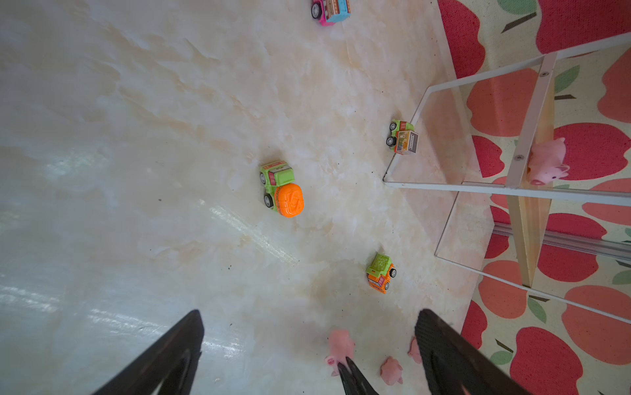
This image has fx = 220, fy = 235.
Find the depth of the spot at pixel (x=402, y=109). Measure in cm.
Around 36.8 cm
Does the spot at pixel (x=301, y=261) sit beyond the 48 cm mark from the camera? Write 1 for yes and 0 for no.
0
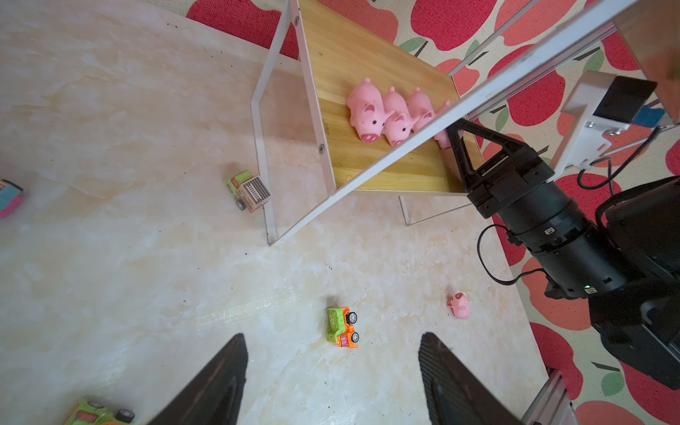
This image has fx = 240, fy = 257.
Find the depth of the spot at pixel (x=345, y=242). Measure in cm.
Around 37.4 cm
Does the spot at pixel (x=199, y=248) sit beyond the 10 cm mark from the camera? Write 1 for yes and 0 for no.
1
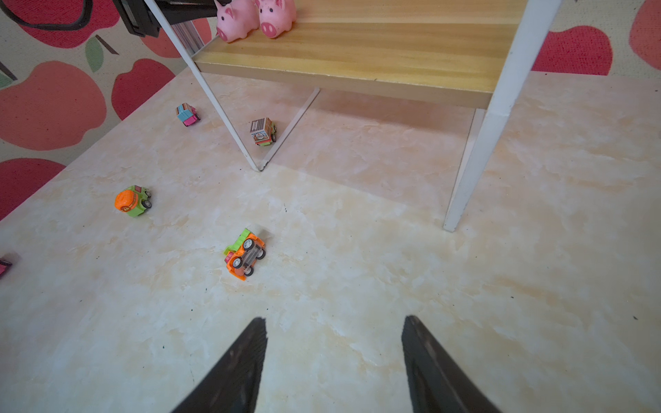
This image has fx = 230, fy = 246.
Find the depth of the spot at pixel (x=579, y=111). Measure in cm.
Around 31.3 cm
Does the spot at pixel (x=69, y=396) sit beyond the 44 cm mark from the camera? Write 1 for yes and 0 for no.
0
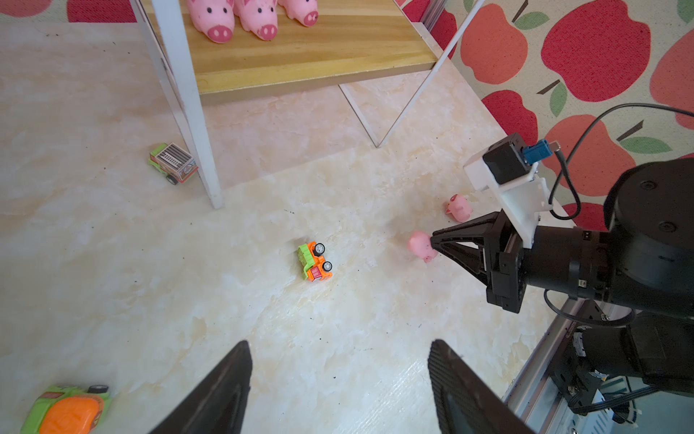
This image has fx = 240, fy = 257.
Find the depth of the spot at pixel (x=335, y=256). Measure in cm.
Around 33.3 cm
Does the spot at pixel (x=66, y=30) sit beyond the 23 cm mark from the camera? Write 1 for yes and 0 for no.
1
